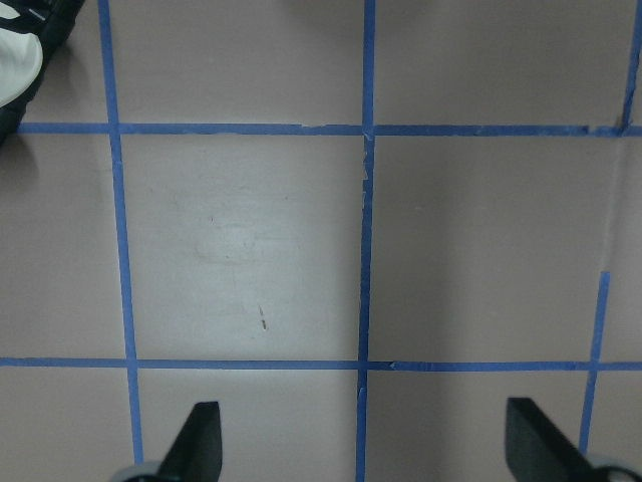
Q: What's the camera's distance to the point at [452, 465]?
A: Estimated at 51.2 cm.
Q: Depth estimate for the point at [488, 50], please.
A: Approximately 42.4 cm.
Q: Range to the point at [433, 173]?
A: Somewhere near 44.7 cm.
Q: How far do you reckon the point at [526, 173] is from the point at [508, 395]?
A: ~23.4 cm
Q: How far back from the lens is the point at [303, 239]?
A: It's about 46.1 cm away.
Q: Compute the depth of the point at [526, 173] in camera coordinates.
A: That's 44.6 cm.
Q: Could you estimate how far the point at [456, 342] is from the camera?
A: About 48.2 cm from the camera.
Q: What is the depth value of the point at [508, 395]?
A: Its depth is about 49.4 cm.
